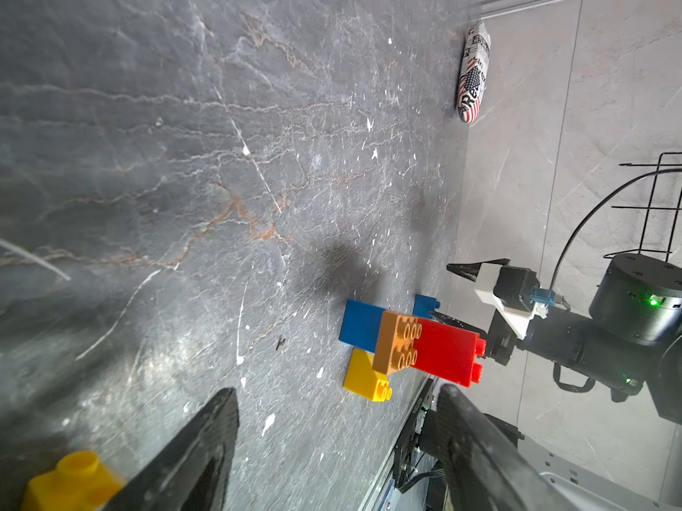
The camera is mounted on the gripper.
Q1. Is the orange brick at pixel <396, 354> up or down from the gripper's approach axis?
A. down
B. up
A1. A

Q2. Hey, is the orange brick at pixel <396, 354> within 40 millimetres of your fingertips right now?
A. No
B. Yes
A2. A

